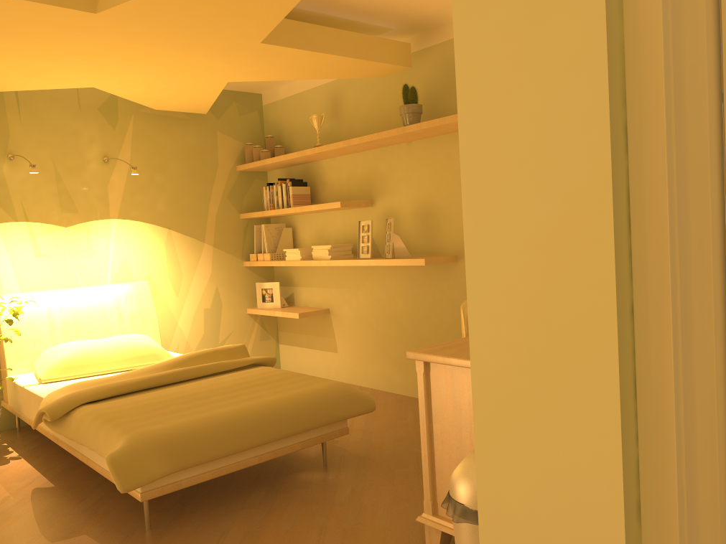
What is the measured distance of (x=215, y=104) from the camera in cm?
519

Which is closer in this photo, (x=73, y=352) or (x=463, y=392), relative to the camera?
(x=463, y=392)

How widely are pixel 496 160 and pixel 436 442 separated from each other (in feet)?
4.13

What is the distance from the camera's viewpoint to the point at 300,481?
9.85 feet

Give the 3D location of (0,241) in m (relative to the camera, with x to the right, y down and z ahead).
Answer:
(-2.37, -0.20, 4.16)

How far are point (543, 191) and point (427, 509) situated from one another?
4.80 ft

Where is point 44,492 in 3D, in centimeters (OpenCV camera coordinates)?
(-153, 106, 305)

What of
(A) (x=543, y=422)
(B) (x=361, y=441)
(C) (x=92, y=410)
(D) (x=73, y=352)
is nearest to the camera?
(A) (x=543, y=422)

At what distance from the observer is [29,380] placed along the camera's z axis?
3836 mm

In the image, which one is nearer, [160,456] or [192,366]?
[160,456]

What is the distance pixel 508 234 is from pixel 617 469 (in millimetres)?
488

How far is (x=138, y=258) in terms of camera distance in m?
4.77

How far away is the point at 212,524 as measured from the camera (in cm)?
259

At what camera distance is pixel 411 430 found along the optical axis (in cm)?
367

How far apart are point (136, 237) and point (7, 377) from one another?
1.32 meters

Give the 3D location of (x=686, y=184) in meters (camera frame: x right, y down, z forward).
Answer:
(0.59, -0.16, 1.15)

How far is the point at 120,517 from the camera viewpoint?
2.71m

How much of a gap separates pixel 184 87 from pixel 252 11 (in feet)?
4.71

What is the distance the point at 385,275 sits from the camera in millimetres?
4509

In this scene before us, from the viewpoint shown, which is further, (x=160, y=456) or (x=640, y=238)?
(x=160, y=456)

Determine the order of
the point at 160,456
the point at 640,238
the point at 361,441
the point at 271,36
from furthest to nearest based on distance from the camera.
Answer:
1. the point at 361,441
2. the point at 271,36
3. the point at 160,456
4. the point at 640,238

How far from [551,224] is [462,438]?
1.14m

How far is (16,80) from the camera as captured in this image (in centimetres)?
368
